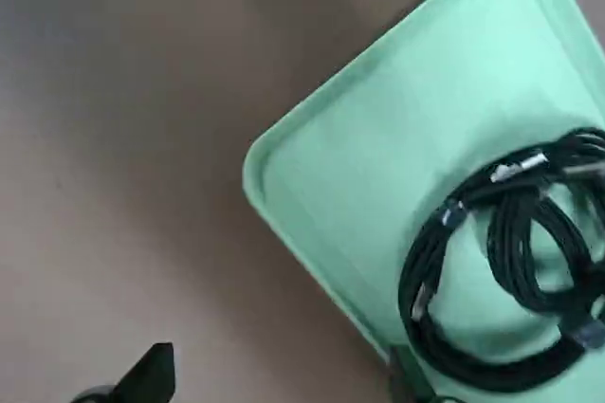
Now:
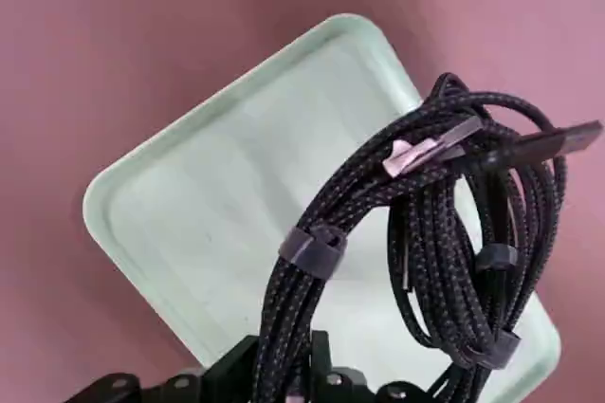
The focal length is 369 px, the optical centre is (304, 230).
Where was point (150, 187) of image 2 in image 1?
[303, 152]
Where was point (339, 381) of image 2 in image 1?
on the gripper
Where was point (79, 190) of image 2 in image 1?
[235, 159]
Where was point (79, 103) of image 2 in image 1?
[232, 68]
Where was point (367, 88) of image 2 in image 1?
[527, 28]
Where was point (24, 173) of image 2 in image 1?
[183, 145]
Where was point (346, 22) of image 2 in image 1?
out of view
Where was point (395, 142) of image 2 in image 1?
moved
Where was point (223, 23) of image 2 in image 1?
out of view
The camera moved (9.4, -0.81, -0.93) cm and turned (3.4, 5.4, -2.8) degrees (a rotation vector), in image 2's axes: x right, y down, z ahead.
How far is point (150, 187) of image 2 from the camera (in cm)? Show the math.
Same point in image 1: (303, 152)
Lens distortion: small
Corrected for the turn = (303, 152) rotated by (-3.4, -5.4, 2.8) degrees = (272, 174)
Parallax in x = 272 - 150 = 122 px
Pixels from centre = 272 - 304 = -32 px
Depth = (focal length * move right - pixels from centre * move ahead) / parallax = (369 * 9.4 - (-32) * (-0.93)) / 122 = (3468.6 - 29.76) / 122 = 3438.84 / 122 = 28.2 cm
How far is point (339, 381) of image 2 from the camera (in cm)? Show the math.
Same point in image 1: it moves with the camera, so can't triangulate
Depth: about 10.8 cm
